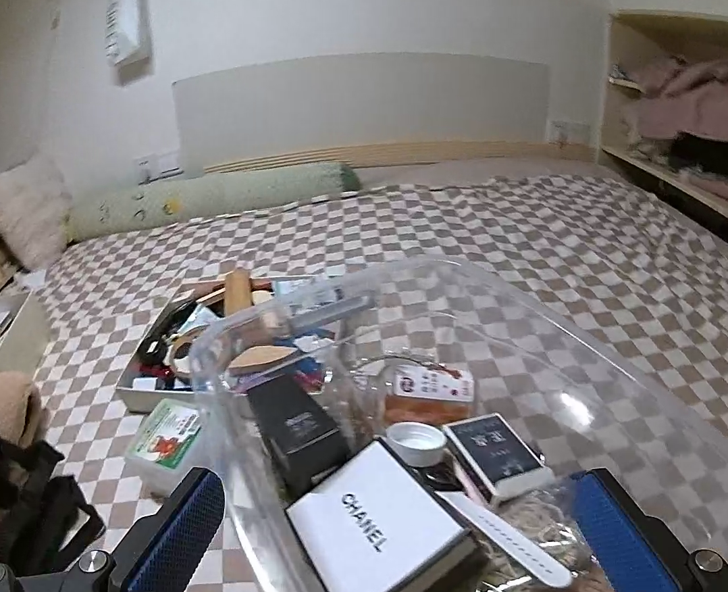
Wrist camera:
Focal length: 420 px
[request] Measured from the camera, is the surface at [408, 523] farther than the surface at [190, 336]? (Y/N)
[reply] N
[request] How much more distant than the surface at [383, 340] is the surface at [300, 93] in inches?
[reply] 28.7 in
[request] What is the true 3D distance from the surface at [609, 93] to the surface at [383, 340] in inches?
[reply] 53.2 in
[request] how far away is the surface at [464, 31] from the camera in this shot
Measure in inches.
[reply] 41.5 in
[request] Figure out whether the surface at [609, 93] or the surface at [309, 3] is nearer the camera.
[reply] The surface at [309, 3]
